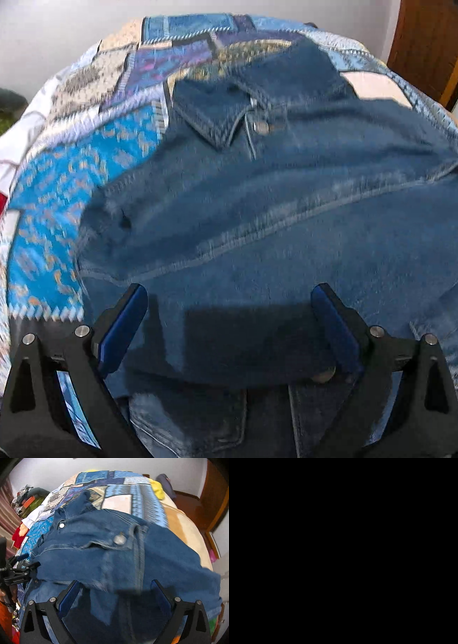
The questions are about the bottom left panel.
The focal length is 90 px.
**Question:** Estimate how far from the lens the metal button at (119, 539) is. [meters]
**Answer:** 0.132 meters

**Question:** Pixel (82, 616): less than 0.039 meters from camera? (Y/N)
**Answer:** N

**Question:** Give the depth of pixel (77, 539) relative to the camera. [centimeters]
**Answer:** 20.0 centimeters

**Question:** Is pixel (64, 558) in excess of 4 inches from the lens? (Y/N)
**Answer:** Y

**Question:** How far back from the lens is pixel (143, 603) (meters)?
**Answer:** 0.100 meters

